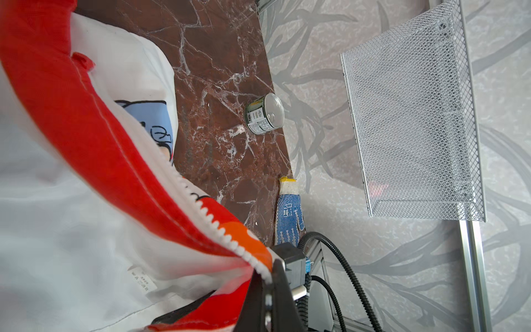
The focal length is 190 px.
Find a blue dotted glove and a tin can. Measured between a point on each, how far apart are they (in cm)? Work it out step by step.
Blue dotted glove: at (290, 220), depth ≈ 51.2 cm
Tin can: at (264, 111), depth ≈ 38.7 cm
Gap in the image plane ≈ 25.7 cm
Depth gap = 51.2 - 38.7 = 12.5 cm
Distance = √(gap in the image plane² + depth gap²) = √(25.7² + 12.5²) = 28.6 cm
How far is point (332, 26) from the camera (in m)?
0.485
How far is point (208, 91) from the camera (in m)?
0.354
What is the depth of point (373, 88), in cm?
44.0
